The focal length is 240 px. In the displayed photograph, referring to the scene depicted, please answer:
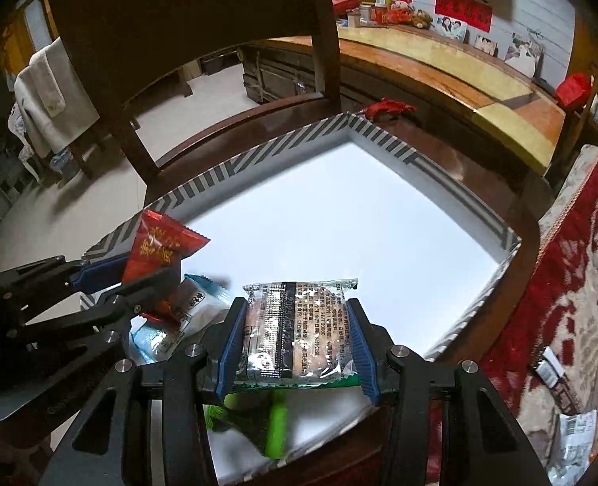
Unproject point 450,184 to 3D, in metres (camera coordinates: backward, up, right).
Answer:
(-0.178, 0.051, 0.131)

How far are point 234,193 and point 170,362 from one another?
191 mm

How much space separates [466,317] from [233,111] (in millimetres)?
1455

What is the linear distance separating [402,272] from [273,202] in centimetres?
12.9

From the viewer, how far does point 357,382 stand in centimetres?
9.6

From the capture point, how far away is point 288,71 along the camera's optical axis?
0.787 metres

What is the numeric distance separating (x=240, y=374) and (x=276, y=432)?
4.2 cm

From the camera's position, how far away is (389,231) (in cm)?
19.4

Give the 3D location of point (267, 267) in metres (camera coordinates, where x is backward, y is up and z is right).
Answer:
(-0.187, -0.018, -0.024)

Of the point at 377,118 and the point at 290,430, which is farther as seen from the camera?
the point at 377,118

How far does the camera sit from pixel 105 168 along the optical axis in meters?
1.098

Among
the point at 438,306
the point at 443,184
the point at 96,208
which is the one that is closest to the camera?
the point at 438,306

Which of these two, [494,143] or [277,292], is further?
[494,143]

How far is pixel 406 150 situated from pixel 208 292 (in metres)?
0.211

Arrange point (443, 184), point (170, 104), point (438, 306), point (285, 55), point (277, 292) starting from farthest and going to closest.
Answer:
1. point (170, 104)
2. point (285, 55)
3. point (443, 184)
4. point (438, 306)
5. point (277, 292)

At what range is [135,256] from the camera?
0.127 m

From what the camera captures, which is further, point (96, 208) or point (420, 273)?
point (96, 208)

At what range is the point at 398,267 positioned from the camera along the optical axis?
175 millimetres

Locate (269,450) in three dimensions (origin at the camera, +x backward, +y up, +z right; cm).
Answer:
(-8.8, -10.3, -1.4)

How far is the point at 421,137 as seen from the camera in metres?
0.267

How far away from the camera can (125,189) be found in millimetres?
946

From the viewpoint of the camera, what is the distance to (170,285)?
0.130 m

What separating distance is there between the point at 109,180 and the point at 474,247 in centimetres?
150.7
